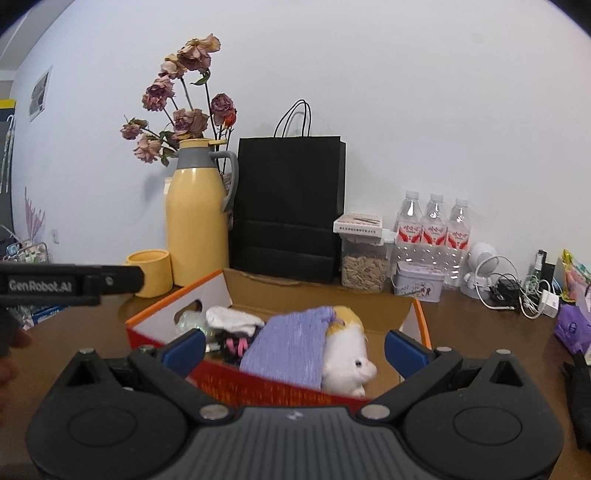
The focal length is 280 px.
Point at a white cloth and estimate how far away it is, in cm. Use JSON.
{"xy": [220, 317], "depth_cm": 32.6}
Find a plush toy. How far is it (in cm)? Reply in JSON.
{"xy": [347, 369], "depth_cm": 26.2}
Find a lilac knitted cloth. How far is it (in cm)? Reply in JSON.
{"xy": [286, 352], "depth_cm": 29.5}
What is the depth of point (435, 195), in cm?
57.5
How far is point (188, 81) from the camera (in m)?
0.678
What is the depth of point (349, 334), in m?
0.299
